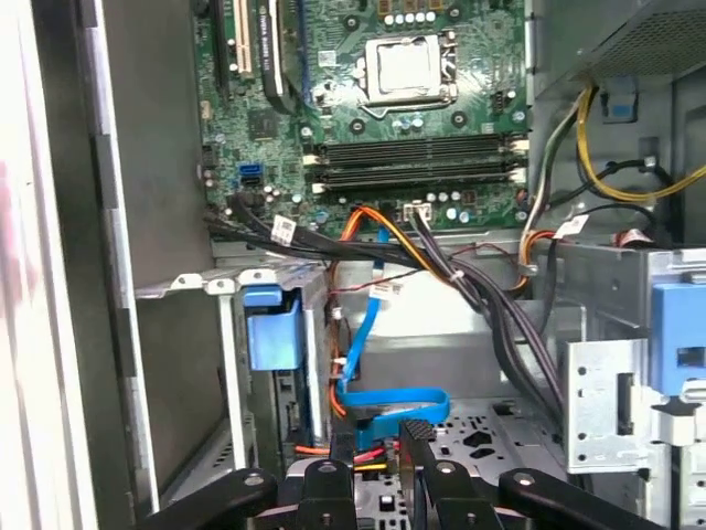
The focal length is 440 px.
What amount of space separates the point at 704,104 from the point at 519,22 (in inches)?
5.43

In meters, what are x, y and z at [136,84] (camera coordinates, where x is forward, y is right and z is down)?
(0.249, -0.124, -0.107)

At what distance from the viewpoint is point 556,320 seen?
282 mm

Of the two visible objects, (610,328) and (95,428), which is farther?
(610,328)

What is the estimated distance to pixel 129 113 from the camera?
24.1 centimetres

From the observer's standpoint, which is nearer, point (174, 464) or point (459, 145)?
point (174, 464)

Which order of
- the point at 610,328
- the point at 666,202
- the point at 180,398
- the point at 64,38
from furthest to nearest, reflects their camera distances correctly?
the point at 666,202
the point at 180,398
the point at 610,328
the point at 64,38

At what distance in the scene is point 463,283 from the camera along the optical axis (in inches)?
11.04

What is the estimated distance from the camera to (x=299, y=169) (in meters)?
0.338

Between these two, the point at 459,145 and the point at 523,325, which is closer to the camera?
the point at 523,325

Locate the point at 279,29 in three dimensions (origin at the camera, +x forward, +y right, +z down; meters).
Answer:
(0.260, -0.043, -0.145)

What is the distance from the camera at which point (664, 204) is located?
1.038 ft

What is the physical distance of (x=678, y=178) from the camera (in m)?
0.318

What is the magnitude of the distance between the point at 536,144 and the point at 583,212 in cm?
6.3

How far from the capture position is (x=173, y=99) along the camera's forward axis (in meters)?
0.298

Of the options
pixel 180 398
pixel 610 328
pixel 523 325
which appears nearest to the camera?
pixel 610 328

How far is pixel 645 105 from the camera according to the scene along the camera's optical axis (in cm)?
32.5

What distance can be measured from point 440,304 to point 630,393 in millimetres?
178

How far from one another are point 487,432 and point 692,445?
15.1 cm

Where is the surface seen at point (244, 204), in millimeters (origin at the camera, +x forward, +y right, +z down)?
(286, -70, -44)

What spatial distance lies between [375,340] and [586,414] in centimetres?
19.3

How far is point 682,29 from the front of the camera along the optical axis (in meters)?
0.214

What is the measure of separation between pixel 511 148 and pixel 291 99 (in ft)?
0.519
